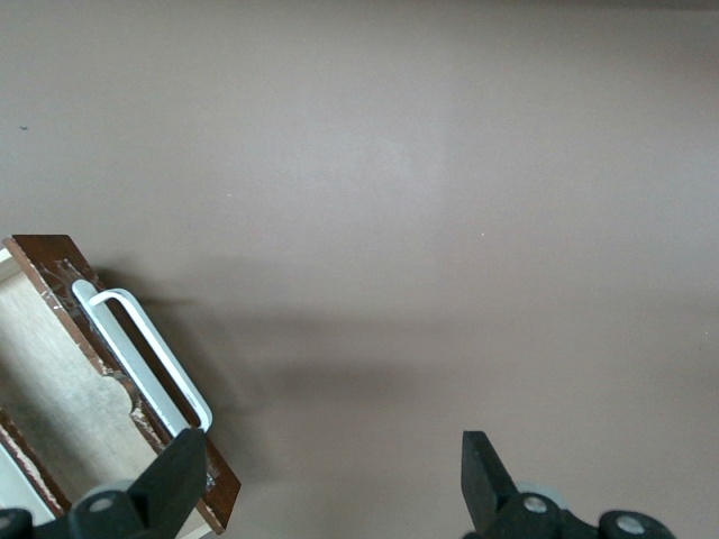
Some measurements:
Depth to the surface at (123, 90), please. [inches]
Estimated at 20.2 in.
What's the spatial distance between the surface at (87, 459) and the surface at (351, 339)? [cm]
It comes to 32.6 cm.
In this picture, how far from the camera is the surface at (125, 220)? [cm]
53.8 cm, roughly.
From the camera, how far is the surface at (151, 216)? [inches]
Close to 21.2 in.
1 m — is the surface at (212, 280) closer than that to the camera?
Yes.
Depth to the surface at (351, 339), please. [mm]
575 mm from the camera.
